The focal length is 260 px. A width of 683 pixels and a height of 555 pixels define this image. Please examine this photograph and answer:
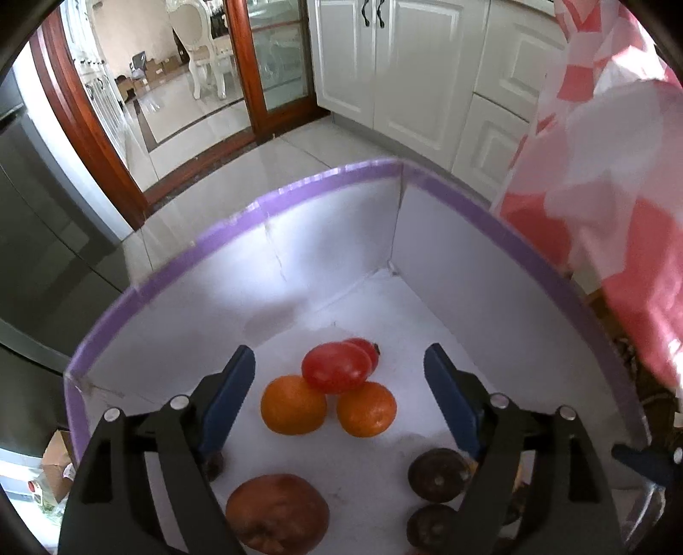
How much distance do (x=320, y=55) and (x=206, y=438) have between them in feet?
4.191

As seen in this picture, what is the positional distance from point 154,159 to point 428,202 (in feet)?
5.648

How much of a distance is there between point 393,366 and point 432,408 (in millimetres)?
45

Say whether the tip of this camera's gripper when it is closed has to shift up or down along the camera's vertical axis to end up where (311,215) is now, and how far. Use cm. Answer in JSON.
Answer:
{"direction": "up", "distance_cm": 7.1}

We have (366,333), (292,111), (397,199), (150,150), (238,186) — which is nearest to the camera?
(397,199)

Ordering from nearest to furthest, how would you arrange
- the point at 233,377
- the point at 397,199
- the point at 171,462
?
the point at 171,462, the point at 233,377, the point at 397,199

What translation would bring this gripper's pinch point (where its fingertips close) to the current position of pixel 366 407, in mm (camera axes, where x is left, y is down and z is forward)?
(-16, 44, 22)

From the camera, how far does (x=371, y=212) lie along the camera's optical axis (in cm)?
15.9

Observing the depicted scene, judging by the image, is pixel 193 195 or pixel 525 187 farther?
pixel 193 195

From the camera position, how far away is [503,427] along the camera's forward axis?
57 mm

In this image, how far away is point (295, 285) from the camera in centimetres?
17.8

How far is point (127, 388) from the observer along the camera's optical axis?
120 mm

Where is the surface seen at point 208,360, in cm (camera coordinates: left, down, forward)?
(9.7, 5.8, 16.9)

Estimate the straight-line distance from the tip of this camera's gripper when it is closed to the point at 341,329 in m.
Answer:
0.073

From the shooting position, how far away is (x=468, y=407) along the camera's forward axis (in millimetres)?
70

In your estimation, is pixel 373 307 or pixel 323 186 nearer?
pixel 323 186

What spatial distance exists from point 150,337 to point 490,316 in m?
0.205

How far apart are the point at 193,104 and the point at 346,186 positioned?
7.521 feet

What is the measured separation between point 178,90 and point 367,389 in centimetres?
275.6

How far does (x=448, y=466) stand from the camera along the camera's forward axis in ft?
0.427

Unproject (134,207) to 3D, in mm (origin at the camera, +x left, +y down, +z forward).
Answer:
(926, -330, 875)

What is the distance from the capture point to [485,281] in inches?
5.41

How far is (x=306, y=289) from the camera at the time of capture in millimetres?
187

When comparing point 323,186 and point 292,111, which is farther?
point 292,111

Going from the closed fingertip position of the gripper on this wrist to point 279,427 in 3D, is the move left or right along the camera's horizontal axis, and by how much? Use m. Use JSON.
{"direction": "left", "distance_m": 0.038}

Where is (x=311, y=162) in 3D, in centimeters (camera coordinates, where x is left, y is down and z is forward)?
(12.4, -49.6, 101.1)

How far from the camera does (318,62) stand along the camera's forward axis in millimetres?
869
